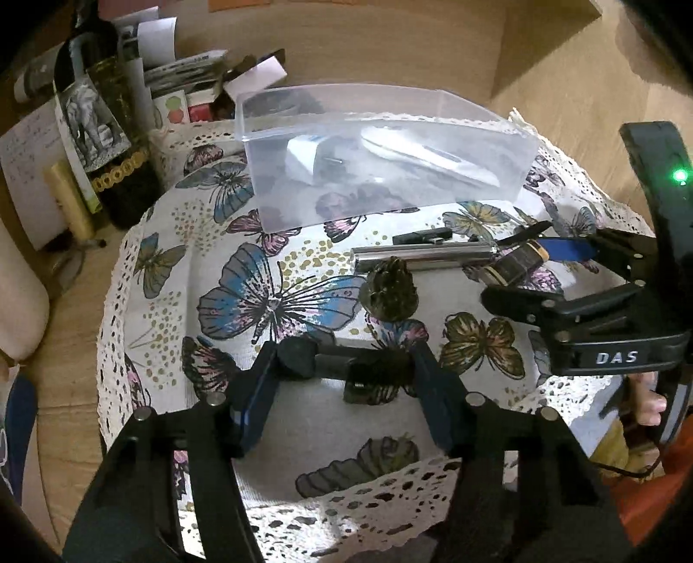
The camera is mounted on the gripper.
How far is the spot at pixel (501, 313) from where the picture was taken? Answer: The spot at pixel (501, 313) sits about 13.5 centimeters away.
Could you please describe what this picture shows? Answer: A black gripper reaches over a lace-edged cloth on a wooden surface, with a clear plastic box, a silver bar and other small items in front of it, a second black gripper device at the right, and a dark bottle and papers at the back left.
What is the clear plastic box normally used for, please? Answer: It is normally used for storing and organising small items.
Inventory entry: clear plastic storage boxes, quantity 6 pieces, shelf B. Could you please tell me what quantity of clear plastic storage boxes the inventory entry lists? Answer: The entry lists 6 pieces.
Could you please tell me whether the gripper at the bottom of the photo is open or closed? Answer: Partly open, around a dark object.
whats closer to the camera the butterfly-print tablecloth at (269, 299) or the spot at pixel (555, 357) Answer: That would be the spot at pixel (555, 357).
